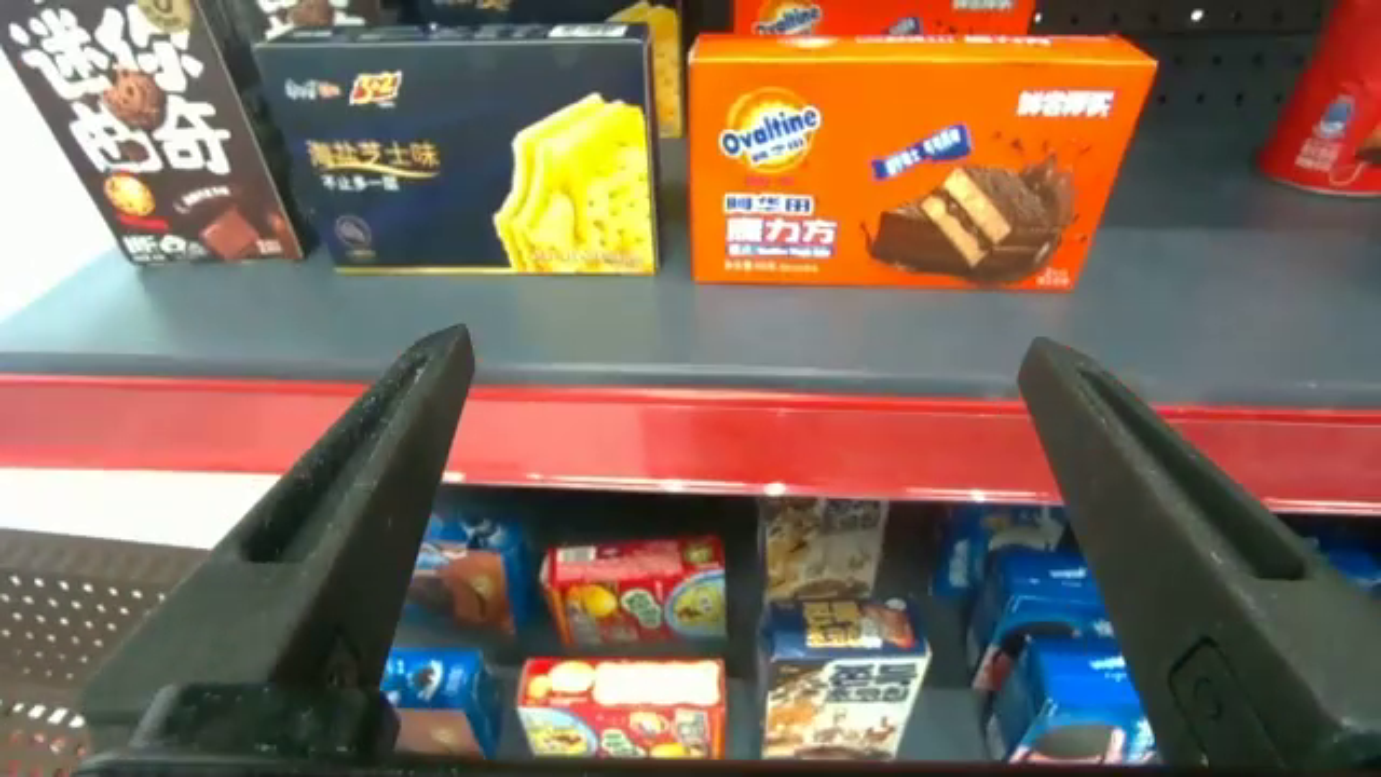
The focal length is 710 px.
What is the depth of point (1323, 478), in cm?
27.1
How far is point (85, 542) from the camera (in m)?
0.287
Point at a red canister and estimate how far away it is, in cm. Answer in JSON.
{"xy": [1321, 154], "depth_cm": 38.7}
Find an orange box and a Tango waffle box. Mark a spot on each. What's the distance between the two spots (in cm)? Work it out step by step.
Orange box: pixel (909, 158), depth: about 28.6 cm
Tango waffle box: pixel (611, 709), depth: about 51.4 cm
Gap across the image: about 35.6 cm
Depth gap = 51.4 - 28.6 = 22.8 cm
Straight-line distance = sqrt(gap across the image^2 + depth gap^2) = sqrt(35.6^2 + 22.8^2) = 42.3 cm
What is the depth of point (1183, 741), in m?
0.082
